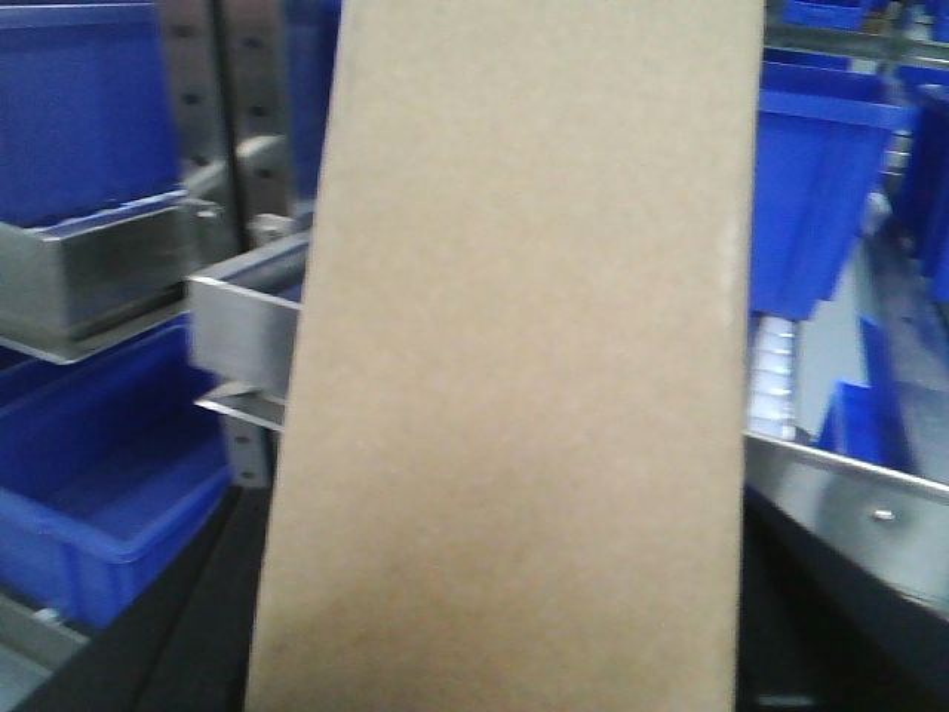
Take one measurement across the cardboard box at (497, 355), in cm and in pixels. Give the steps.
Actual span ≈ 4.9 cm
Opposite edges: (295, 347), (744, 366)
Apparent span = √((744 - 295)² + (366 - 347)²) = 449 px
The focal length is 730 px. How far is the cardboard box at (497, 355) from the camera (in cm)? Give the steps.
Distance = focal length · actual span / apparent span = 730 · 4.9 / 449 = 8.0 cm
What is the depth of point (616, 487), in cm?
7.8
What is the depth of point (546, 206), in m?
0.082
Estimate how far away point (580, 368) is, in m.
0.079
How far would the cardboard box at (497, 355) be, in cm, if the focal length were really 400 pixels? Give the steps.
Distance = focal length · actual span / apparent span = 400 · 4.9 / 449 = 4.4 cm
